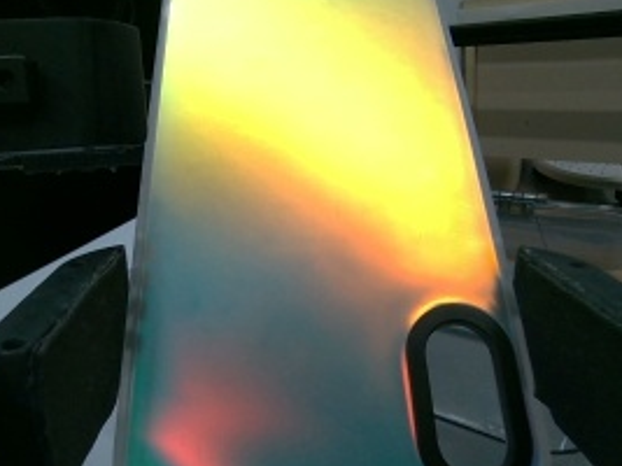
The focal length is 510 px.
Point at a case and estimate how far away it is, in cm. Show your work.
Location: (315, 262)
Edge pixels: (136, 243), (499, 243)
Size in the image = 499 - 136 = 363 px
Actual size ≈ 7.1 cm
Depth = focal length * actual size / size in the image = 510 * 7.1 / 363 = 10.0 cm
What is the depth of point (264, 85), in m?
0.121
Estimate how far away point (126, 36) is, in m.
0.097
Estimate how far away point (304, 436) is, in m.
0.086
